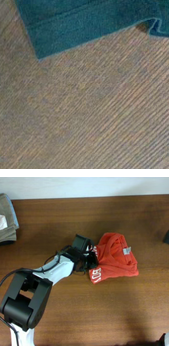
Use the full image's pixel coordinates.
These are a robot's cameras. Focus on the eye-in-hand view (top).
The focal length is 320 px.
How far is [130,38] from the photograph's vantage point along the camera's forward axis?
213 millimetres

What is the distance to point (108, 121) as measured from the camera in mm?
231

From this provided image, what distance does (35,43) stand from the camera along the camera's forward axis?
0.225 metres

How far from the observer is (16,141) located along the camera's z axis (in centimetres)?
25.1

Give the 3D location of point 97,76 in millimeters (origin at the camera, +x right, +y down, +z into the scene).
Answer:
(10, -6, 225)

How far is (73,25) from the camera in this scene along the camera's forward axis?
215 mm

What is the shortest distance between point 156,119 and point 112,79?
1.67 inches

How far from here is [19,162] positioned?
0.838ft

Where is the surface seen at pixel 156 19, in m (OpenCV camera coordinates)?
(0.043, -0.039, 0.187)

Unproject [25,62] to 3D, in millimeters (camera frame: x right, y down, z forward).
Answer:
(-41, -16, 233)

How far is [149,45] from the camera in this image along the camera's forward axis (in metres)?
0.211

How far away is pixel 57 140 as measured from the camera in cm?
24.4

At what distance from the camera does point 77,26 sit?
0.215m
